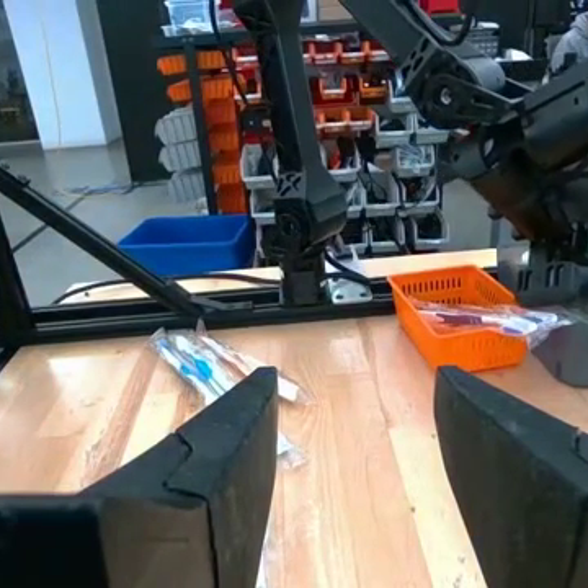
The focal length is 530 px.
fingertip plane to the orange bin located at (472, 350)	36.6 cm
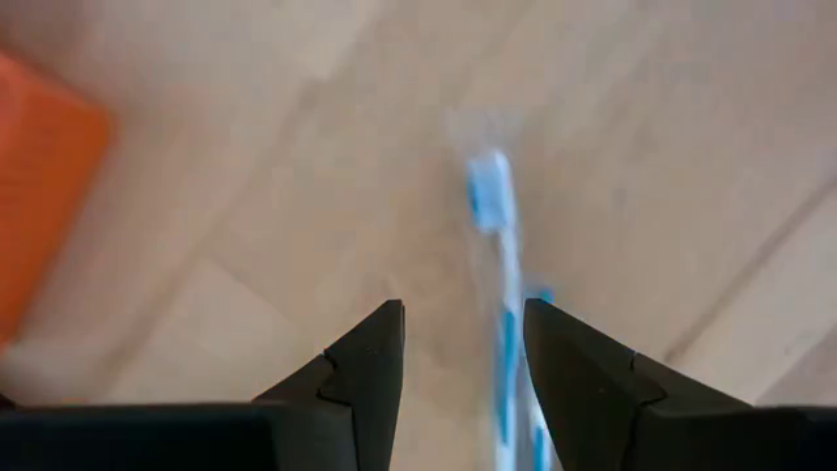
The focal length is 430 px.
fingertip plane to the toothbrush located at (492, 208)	7.7 cm
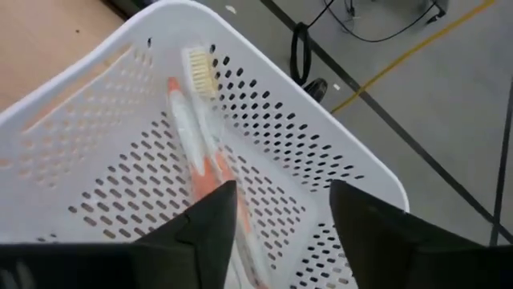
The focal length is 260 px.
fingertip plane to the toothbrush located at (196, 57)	6.4 cm
